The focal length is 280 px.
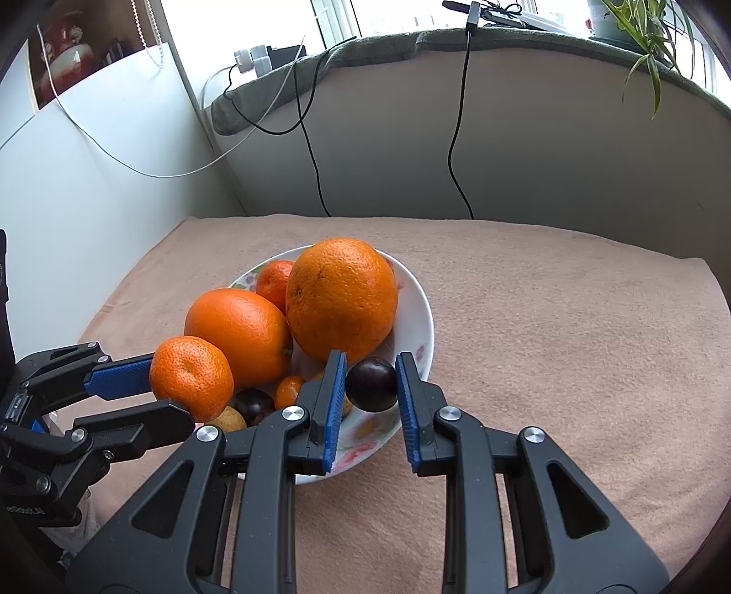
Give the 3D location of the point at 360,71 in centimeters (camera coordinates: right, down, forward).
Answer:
(-0.8, -28.2, 28.6)

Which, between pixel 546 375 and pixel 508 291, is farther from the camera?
pixel 508 291

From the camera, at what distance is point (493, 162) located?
310mm

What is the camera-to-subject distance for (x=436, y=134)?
1.036 ft

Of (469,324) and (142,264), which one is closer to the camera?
(469,324)

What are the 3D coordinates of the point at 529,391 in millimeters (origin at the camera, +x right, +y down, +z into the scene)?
(94, 59, 135)

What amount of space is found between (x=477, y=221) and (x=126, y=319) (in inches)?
18.40

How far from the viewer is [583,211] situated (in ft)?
0.967

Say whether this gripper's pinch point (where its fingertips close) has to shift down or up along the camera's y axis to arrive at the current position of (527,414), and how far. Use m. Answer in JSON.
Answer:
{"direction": "down", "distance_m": 0.033}

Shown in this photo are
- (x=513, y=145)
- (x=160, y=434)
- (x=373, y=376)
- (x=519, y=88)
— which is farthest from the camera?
(x=513, y=145)

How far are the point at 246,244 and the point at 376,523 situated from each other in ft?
1.039

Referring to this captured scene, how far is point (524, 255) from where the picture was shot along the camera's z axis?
0.205 metres

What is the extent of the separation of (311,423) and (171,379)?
5.8 centimetres

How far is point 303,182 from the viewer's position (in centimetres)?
46.2

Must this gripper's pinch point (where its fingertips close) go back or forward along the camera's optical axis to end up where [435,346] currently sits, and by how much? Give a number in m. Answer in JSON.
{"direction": "forward", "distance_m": 0.044}

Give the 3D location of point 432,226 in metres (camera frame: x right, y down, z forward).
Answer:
(0.062, -0.059, 0.258)

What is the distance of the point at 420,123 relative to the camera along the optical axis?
313 mm

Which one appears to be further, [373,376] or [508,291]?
[508,291]

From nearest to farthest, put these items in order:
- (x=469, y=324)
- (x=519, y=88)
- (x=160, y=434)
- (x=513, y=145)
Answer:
(x=160, y=434)
(x=469, y=324)
(x=519, y=88)
(x=513, y=145)

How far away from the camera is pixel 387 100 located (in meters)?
0.305

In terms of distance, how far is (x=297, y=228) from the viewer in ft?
1.033

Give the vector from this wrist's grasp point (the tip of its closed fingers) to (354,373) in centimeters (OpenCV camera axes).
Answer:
(-0.6, 0.0, -1.2)

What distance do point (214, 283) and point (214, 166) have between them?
38.4cm

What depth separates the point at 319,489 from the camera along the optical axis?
12.4 centimetres

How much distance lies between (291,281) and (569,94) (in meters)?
0.357

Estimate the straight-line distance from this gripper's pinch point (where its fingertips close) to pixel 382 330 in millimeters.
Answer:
24

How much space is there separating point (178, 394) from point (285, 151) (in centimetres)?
44.5
